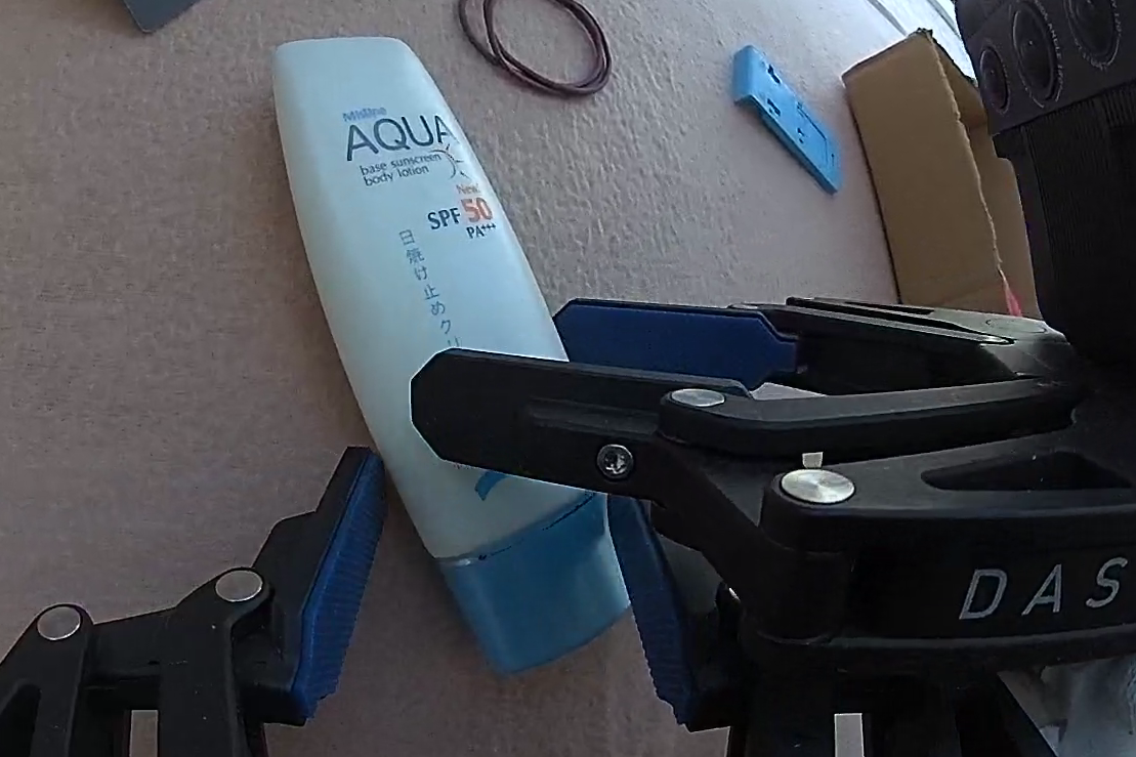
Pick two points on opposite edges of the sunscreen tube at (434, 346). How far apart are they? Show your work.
Actual size ≈ 4.2 cm
Edge pixels: (348, 380), (546, 302)
Size in the image = √((546 - 348)² + (380 - 302)²) = 213 px
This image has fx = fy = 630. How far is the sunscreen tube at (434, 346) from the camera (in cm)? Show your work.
Distance = focal length × actual size / size in the image = 630 × 4.2 / 213 = 12.4 cm
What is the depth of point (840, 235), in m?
0.264
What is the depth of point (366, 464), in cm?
10.9
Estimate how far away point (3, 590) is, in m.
0.082
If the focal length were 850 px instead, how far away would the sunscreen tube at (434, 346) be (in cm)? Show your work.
Distance = focal length × actual size / size in the image = 850 × 4.2 / 213 = 16.8 cm
